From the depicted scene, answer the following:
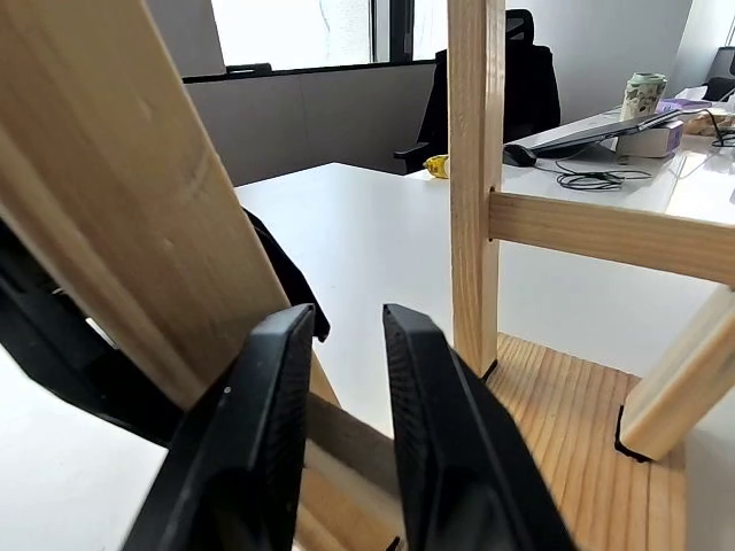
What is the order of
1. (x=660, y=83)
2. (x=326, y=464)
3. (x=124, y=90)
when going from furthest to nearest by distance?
(x=660, y=83) > (x=326, y=464) > (x=124, y=90)

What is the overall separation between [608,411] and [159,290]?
0.778 feet

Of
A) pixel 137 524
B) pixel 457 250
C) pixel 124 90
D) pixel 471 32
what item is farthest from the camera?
pixel 457 250

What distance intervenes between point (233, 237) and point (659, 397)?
19.9 cm

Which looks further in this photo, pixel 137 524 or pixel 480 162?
pixel 480 162

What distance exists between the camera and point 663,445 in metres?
0.169

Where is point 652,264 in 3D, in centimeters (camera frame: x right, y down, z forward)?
(13.0, -1.4, 15.5)

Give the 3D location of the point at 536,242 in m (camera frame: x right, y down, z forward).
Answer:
(0.093, -0.028, 0.183)

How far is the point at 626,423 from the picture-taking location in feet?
0.604

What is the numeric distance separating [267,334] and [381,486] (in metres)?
0.046

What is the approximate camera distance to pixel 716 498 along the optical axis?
0.162 m

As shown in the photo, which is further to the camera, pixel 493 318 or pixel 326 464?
pixel 493 318

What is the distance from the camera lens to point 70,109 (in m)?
0.064

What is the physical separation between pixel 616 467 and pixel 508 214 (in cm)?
14.0

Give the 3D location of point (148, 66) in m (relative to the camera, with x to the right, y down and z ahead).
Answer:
(-0.043, -0.047, 0.071)

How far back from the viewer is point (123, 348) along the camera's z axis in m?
0.076

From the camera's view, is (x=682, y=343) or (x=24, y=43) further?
(x=682, y=343)

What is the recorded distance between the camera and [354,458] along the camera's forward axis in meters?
0.090

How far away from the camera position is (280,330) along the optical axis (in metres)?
0.080

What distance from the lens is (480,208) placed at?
0.184m

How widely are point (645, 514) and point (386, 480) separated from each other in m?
0.154

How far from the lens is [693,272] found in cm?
14.6

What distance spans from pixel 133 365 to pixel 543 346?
0.253m
